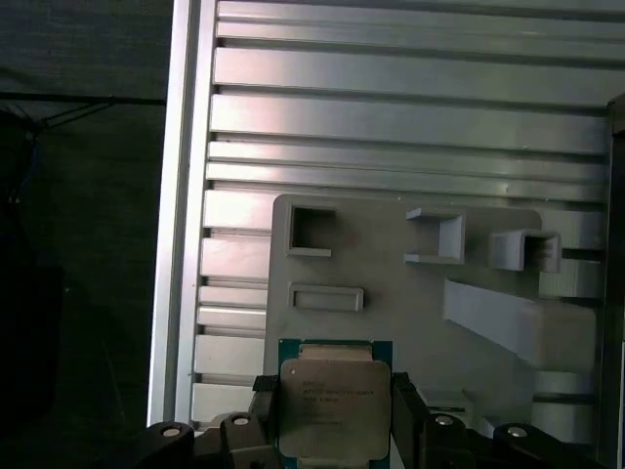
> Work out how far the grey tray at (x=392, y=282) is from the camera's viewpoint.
about 12.2 inches
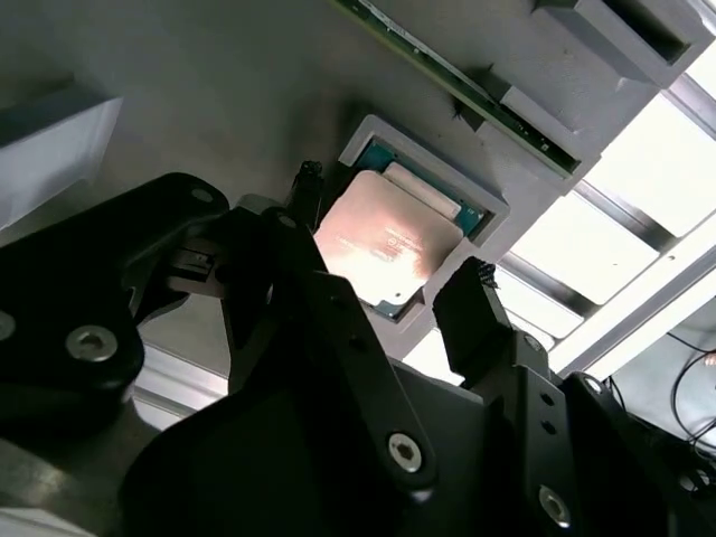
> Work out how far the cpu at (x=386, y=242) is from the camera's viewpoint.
about 5.9 inches
